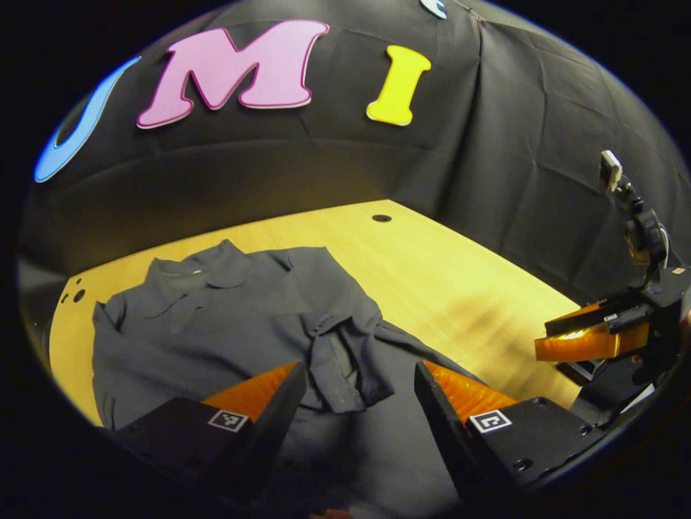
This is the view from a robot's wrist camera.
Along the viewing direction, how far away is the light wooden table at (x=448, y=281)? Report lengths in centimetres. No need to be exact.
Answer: 39 cm
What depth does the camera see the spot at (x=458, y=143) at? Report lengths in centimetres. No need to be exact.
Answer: 60 cm
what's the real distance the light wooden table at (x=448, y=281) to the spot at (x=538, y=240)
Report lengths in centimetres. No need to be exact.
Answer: 40 cm
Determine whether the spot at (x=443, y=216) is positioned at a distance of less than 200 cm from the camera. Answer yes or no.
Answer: yes
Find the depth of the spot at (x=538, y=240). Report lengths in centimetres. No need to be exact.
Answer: 49 cm
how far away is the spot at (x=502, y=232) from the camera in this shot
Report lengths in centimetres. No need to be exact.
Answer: 59 cm
